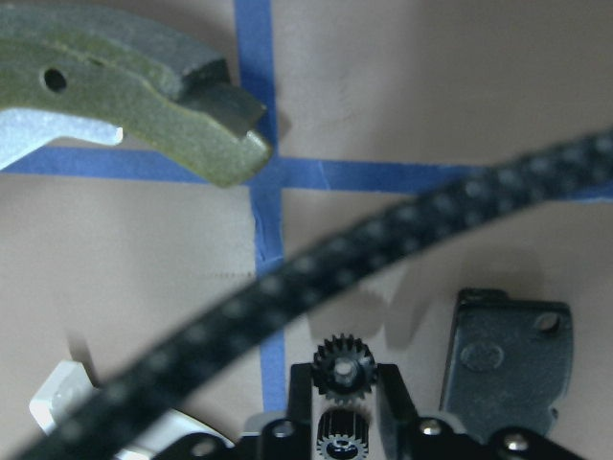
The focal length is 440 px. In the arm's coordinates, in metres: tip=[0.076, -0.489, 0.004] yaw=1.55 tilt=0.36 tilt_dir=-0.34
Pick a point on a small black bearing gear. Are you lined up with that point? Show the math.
Small black bearing gear: pixel (344, 362)
Where the gripper would land: (343, 391)
Gap right in the picture ≈ 0.001 m
Gap up in the picture ≈ 0.016 m
Picture right, in the arm's axes = (cos(yaw), sin(yaw)) = (cos(1.55), sin(1.55)) = (0.021, 1.000)
Picture up, in the arm's axes = (-sin(yaw), cos(yaw)) = (-1.000, 0.021)
Move = gap right × picture right + gap up × picture up = 0.001 × (0.021, 1.000) + 0.016 × (-1.000, 0.021) = (-0.016, 0.001) m
Target = tip + move = (0.076, -0.489) + (-0.016, 0.001) = (0.060, -0.488) m
Length of the move = √((-0.016)² + 0.001²) = 0.016 m
Lined up (within 0.02 m)? 0.016 < 0.02, so yes
